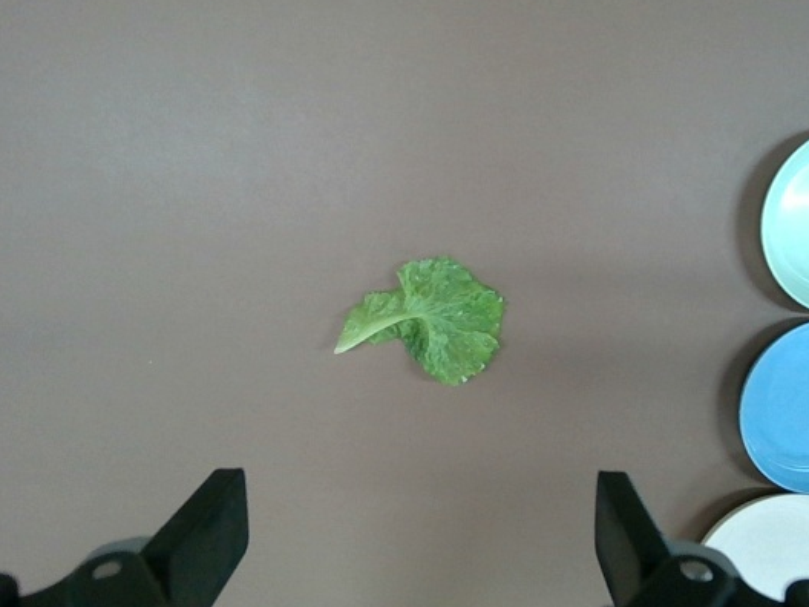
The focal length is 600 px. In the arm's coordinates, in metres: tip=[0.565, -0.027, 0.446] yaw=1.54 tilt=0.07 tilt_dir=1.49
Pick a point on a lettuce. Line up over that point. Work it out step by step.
Lettuce: pixel (442, 311)
Spot straight below the gripper: (416, 303)
Gap right in the image ≈ 0.025 m
Gap up in the image ≈ -0.010 m
Image right, in the arm's axes = (cos(yaw), sin(yaw)) = (cos(1.54), sin(1.54)) = (0.031, 1.000)
Image up, in the arm's axes = (-sin(yaw), cos(yaw)) = (-1.000, 0.031)
Move = gap right * image right + gap up * image up = 0.025 * (0.031, 1.000) + (-0.010) * (-1.000, 0.031) = (0.011, 0.025) m
Target = tip + move = (0.565, -0.027) + (0.011, 0.025) = (0.576, -0.002) m
Length of the move = sqrt(0.011^2 + 0.025^2) = 0.027 m
Lined up already (within 0.02 m)? 0.027 >= 0.02, so no
